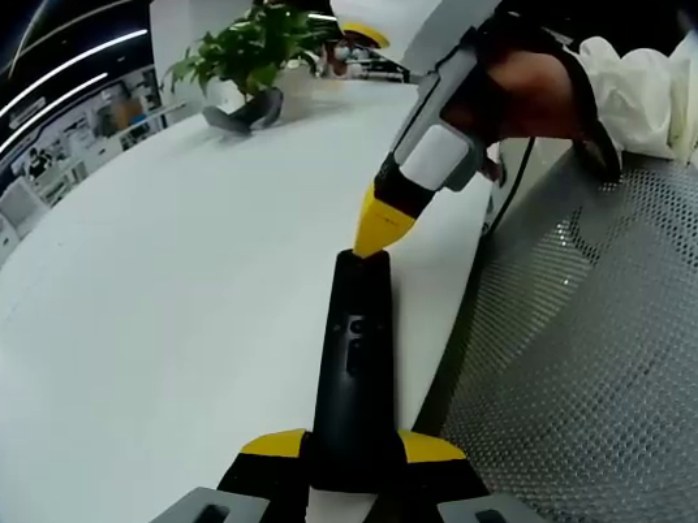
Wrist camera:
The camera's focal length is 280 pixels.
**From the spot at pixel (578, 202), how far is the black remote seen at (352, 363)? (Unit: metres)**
0.186 m

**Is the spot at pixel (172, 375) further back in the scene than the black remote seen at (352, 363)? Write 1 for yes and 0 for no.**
1

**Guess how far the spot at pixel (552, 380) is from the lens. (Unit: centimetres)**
9.9 cm

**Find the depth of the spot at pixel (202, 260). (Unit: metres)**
0.215 m

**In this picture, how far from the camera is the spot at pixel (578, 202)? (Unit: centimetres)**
14.1 cm

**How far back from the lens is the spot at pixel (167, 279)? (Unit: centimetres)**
20.1 cm

